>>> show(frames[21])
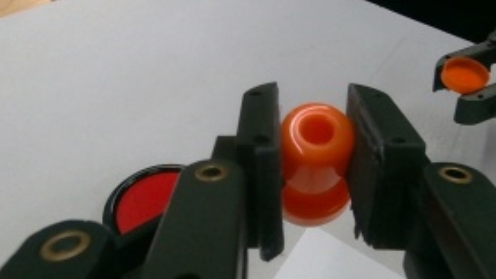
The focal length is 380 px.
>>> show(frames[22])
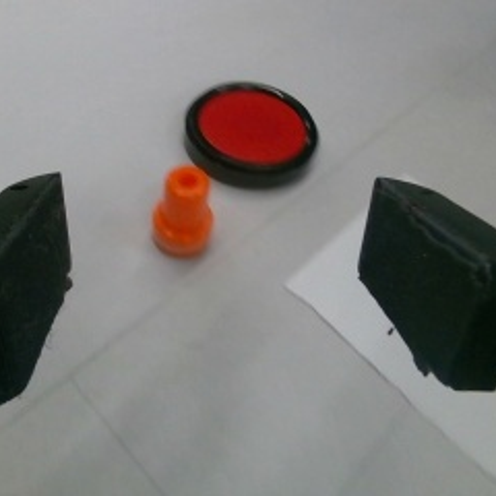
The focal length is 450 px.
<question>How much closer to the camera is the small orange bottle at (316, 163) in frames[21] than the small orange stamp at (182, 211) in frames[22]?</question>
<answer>9 cm</answer>
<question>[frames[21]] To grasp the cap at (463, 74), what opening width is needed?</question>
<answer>about 3 cm</answer>
